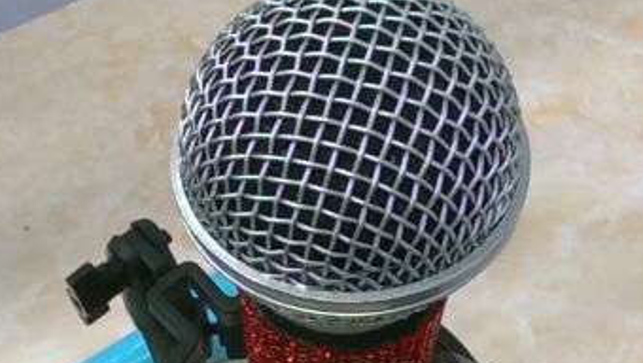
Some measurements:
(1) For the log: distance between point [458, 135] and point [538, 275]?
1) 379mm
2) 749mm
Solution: 1
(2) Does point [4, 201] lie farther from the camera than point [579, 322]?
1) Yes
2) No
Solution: 1
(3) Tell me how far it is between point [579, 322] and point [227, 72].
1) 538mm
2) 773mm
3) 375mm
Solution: 3
